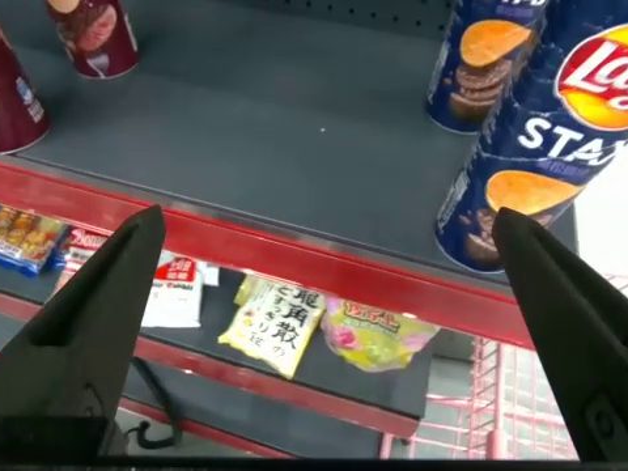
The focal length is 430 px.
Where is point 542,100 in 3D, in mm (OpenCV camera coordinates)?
(104, -62, 201)

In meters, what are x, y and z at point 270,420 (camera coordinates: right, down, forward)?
(-0.105, 0.442, 1.021)

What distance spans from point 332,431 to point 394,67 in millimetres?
852

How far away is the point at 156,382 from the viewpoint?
3.455 ft

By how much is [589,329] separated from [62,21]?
447 millimetres

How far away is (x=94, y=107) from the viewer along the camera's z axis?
0.394 metres

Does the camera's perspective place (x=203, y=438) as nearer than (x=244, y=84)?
No

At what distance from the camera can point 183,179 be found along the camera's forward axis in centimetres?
34.7

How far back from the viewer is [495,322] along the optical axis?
0.315m

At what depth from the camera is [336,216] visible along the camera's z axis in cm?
33.1

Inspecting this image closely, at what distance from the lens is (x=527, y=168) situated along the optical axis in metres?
0.227

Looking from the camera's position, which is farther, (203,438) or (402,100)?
(203,438)

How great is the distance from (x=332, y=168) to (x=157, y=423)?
0.982m

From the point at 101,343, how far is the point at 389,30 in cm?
49.3

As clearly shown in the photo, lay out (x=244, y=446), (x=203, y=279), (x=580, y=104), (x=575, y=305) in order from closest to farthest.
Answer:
(x=575, y=305)
(x=580, y=104)
(x=203, y=279)
(x=244, y=446)

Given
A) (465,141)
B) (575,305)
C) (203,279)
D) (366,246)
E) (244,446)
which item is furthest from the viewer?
(244,446)

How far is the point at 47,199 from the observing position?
1.152 ft

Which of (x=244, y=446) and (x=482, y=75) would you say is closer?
(x=482, y=75)

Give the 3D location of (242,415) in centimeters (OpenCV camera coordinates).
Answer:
(-17.2, 43.3, 102.5)

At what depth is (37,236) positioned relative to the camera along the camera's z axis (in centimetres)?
75.4

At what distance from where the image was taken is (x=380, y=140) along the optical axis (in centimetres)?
38.4

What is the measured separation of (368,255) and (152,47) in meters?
0.332

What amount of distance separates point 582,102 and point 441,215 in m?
0.131
